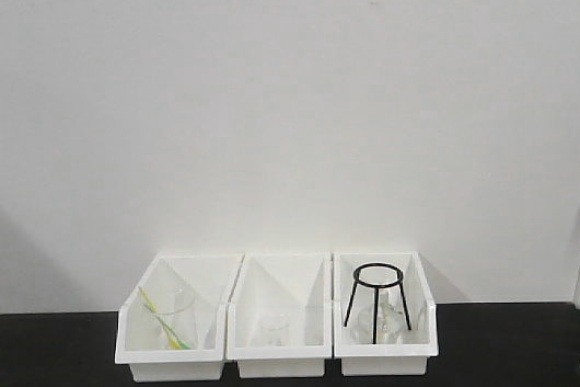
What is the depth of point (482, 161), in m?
0.920
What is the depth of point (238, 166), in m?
0.907
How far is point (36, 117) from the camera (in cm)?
86.0
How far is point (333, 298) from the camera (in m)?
0.836
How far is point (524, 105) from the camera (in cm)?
89.3
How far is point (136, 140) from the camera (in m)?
0.891
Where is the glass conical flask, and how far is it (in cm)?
(390, 329), 91.6 cm
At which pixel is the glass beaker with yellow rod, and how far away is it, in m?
(174, 312), 0.981 m
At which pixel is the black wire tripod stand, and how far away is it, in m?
(398, 282), 0.987 m
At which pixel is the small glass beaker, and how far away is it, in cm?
(275, 326), 94.6 cm
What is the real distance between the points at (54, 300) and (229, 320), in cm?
42.2
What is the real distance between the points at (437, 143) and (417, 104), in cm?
7.2
